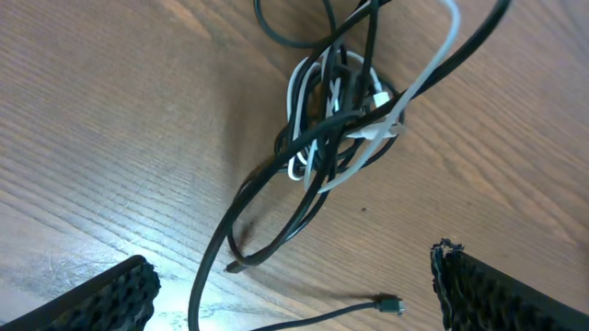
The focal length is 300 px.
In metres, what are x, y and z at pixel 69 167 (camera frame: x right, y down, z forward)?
(-0.167, 0.001, 0.217)

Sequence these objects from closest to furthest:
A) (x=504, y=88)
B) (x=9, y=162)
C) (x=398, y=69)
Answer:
(x=9, y=162) < (x=398, y=69) < (x=504, y=88)

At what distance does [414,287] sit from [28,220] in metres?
0.326

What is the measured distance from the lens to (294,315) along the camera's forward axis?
26.0cm

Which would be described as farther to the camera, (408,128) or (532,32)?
(532,32)

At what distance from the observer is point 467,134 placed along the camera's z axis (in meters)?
0.300

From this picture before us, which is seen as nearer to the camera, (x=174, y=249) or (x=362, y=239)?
(x=174, y=249)

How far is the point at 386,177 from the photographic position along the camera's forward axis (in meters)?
0.279

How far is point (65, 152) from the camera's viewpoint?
0.711ft

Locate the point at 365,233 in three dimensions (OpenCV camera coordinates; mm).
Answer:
(63, 63, 275)

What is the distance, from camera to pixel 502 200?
1.021ft

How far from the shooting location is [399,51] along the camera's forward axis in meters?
0.280

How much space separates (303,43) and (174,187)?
16.0cm

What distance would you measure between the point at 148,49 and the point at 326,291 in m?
0.249

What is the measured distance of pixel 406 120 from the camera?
0.283 meters

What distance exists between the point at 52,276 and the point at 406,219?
0.293 metres

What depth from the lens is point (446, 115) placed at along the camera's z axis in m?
0.293

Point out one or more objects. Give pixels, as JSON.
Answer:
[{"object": "cable knot", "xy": [340, 119]}]
